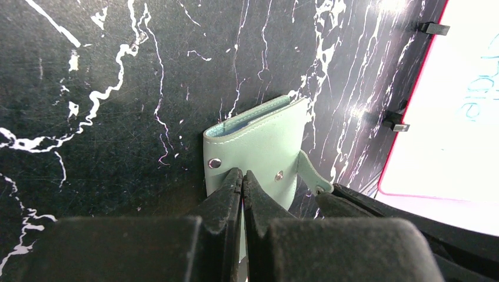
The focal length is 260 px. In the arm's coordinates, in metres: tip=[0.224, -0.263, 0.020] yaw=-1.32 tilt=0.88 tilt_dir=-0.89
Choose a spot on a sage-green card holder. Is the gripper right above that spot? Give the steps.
Sage-green card holder: pixel (259, 141)
Going straight down, the gripper lands at: (229, 167)
Gap right in the image ≈ 0.015 m
Gap up in the image ≈ 0.016 m
Image right, in the arm's axes = (cos(yaw), sin(yaw)) = (cos(-1.32), sin(-1.32)) = (0.248, -0.969)
Image up, in the arm's axes = (-sin(yaw), cos(yaw)) = (0.969, 0.248)
Move = gap right × image right + gap up × image up = 0.015 × (0.248, -0.969) + 0.016 × (0.969, 0.248) = (0.019, -0.011) m
Goal = tip + move = (0.224, -0.263) + (0.019, -0.011) = (0.243, -0.274) m
Length of the move = √(0.019² + (-0.011)²) = 0.022 m
Lined up (within 0.02 m)? 0.022 ≥ 0.02, so no
